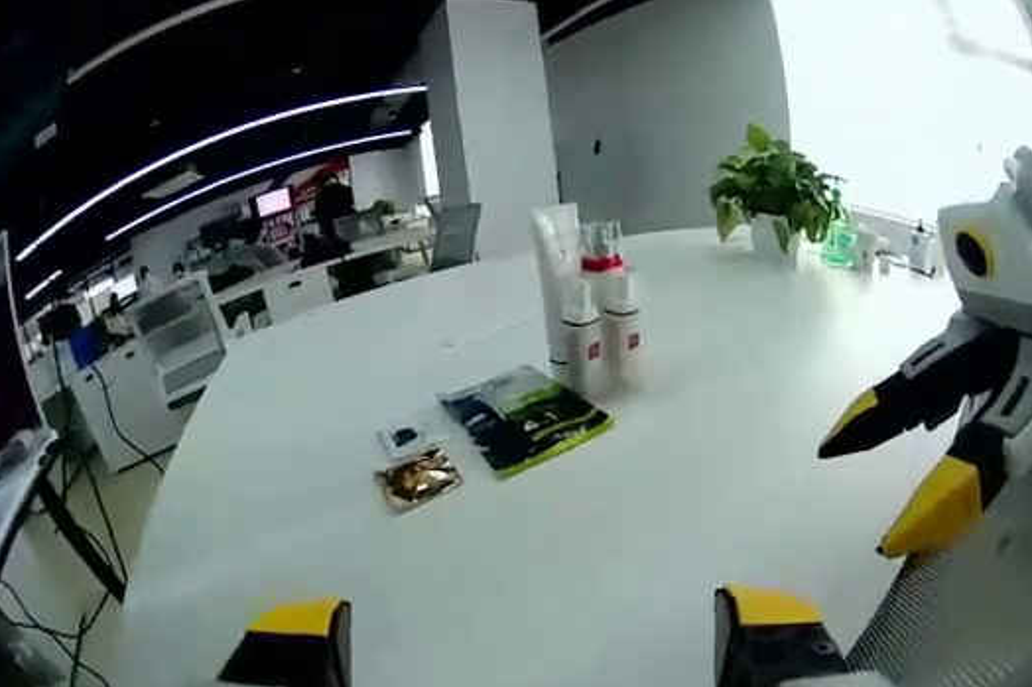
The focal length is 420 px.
**Question:** Suppose the small gold packet at [424, 475] and the potted plant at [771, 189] traded spots. Would the small gold packet at [424, 475] then be nearer the camera than the potted plant?
**Answer:** No.

**Question:** Sliding the small gold packet at [424, 475] away from the potted plant? Push it right or left, as the camera sees it?
**Answer:** Left.

**Question:** To centre the potted plant, which direction would be counterproductive to pan, left or right?
**Answer:** Left.

**Question:** A rope from the camera is just long enough to reach the potted plant. Would it reach the small gold packet at [424, 475] too?
**Answer:** Yes.

